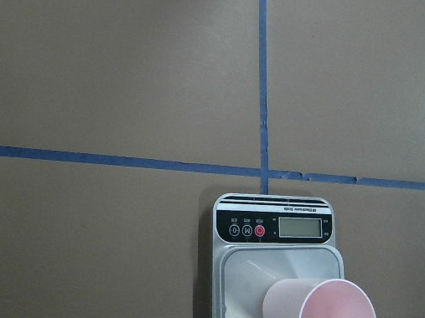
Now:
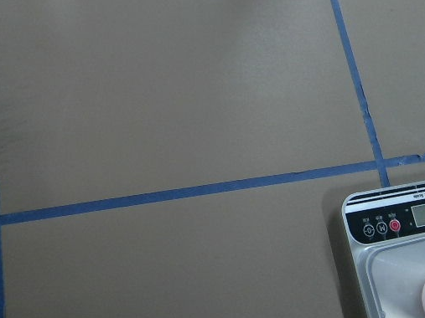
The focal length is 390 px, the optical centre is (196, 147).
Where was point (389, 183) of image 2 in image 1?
[267, 192]
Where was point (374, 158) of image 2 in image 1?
[260, 166]
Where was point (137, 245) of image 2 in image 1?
[2, 197]
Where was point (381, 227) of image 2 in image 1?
[247, 229]
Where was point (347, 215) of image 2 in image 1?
[217, 212]
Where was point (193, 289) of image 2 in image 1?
[50, 252]
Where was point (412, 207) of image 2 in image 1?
[280, 218]
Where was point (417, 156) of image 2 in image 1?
[300, 173]
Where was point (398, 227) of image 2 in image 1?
[262, 233]
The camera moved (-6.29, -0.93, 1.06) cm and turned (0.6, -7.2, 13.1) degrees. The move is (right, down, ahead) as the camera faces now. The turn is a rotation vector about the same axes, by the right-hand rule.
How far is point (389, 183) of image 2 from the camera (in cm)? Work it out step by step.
Match in image 1: (267, 192)
Lens distortion: small
With the camera's turn undone = (267, 192) rotated by (-0.6, 7.2, -13.1) degrees = (328, 174)
Disparity in x = 328 - 389 = -61 px
Pixels from centre = 328 - 196 = 132 px
Depth = (focal length × move right - pixels from centre × move ahead) / disparity = (390 × (-6.29) - 132 × 1.06) / (-61) = (-2453.1 - 139.92) / (-61) = -2593.02 / (-61) = 42.5 cm
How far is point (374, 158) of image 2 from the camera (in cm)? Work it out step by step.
Match in image 1: (260, 166)
Lens distortion: small
With the camera's turn undone = (260, 166) rotated by (-0.6, 7.2, -13.1) degrees = (315, 150)
Disparity in x = 315 - 374 = -59 px
Pixels from centre = 315 - 196 = 119 px
Depth = (focal length × move right - pixels from centre × move ahead) / disparity = (390 × (-6.29) - 119 × 1.06) / (-59) = (-2453.1 - 126.14) / (-59) = -2579.24 / (-59) = 43.7 cm
